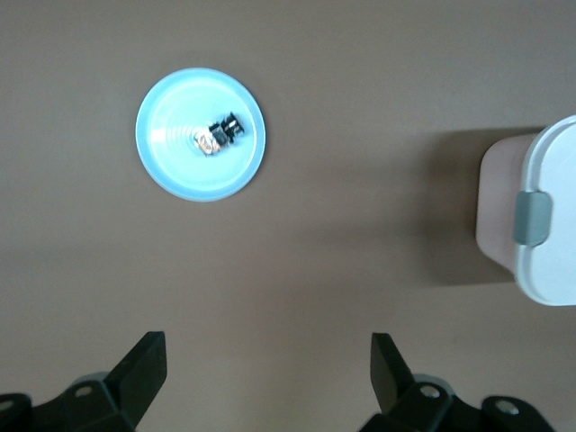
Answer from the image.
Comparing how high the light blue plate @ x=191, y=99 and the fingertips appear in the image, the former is higher.
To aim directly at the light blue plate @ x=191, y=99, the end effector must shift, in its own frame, up.
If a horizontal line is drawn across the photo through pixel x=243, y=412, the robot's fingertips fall above it.
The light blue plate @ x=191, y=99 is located 0.43 metres from the end effector's fingertips.
